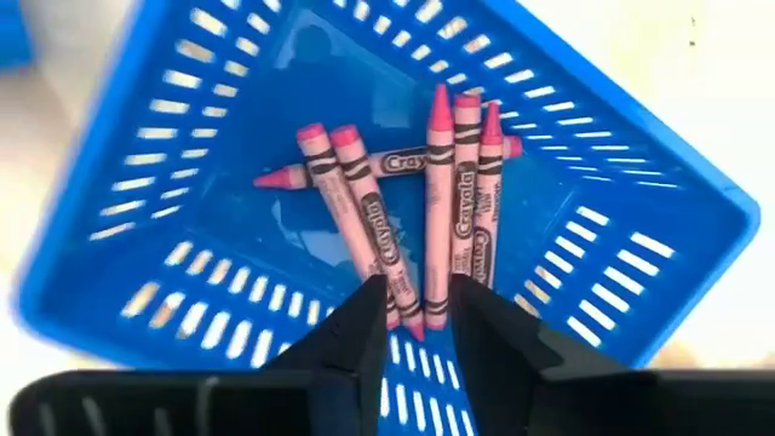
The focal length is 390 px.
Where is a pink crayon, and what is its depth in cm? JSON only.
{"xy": [440, 170], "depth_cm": 12.4}
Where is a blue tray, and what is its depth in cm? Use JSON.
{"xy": [631, 223], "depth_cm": 13.0}
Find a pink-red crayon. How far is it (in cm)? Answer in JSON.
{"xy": [345, 138], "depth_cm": 11.8}
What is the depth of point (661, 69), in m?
0.141
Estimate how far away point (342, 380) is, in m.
0.045
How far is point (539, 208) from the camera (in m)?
0.150
